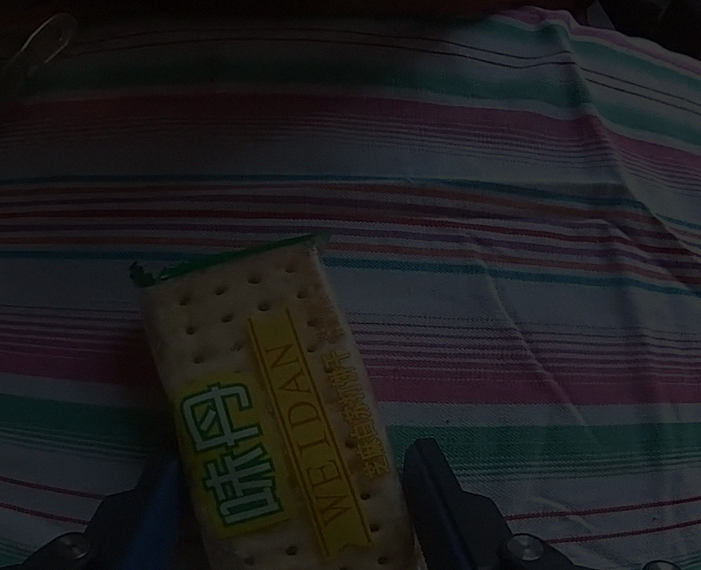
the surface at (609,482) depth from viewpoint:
0.123 metres
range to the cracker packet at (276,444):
0.102 metres
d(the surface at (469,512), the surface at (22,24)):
0.286 metres
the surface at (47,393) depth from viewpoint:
0.120 metres
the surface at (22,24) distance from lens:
0.194 metres
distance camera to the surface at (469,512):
0.083 metres
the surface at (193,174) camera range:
0.155 metres
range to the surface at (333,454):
0.102 metres
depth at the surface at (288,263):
0.125 metres
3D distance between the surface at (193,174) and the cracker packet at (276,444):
0.096 metres
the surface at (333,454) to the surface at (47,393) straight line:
0.084 metres
